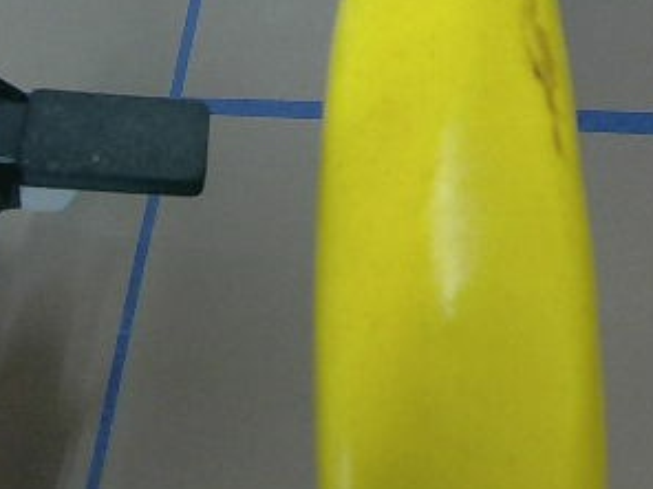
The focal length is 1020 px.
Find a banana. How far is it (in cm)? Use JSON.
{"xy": [459, 395], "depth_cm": 12.6}
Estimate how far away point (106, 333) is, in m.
0.598
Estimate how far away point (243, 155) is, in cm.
57.4
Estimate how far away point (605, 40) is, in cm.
46.7
